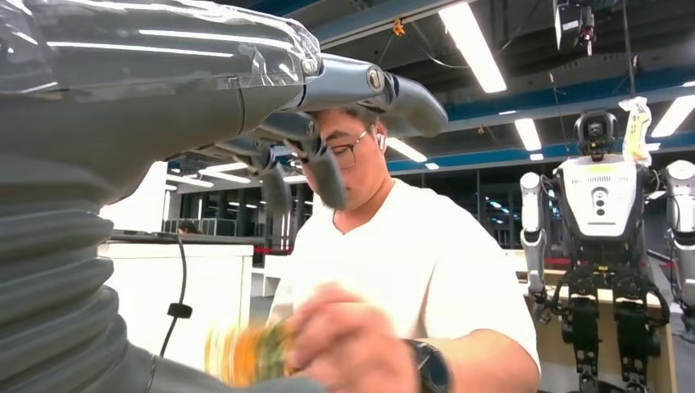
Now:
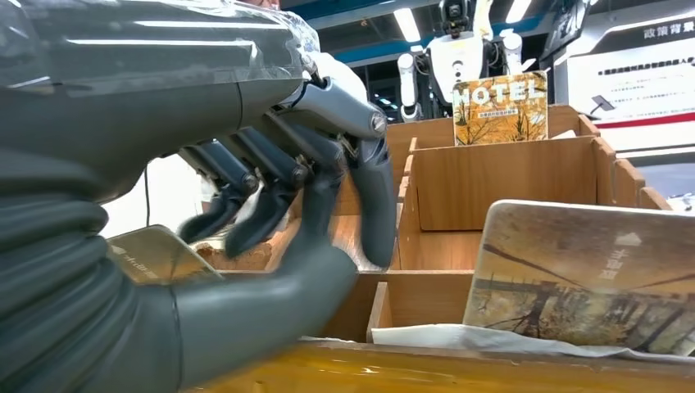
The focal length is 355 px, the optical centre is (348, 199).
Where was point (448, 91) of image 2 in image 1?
[586, 222]
